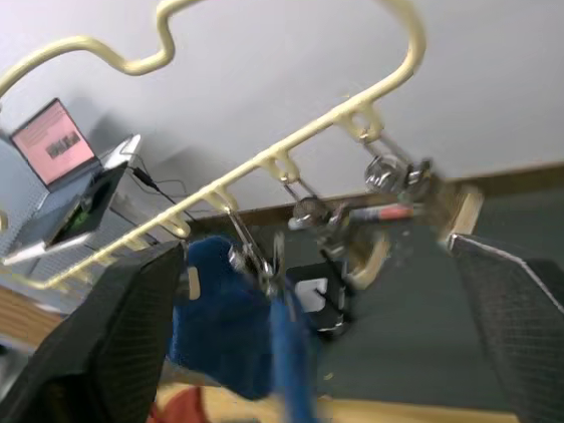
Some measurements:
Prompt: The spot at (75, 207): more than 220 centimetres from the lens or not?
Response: No.

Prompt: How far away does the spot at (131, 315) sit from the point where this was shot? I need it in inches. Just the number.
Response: 2.8

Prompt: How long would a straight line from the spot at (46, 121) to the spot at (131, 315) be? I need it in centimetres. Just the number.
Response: 136.9

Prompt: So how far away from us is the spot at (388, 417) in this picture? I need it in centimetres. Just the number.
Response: 34.1

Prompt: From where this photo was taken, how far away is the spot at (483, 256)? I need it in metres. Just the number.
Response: 0.088

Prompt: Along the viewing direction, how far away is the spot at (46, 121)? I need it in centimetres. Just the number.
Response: 120.8

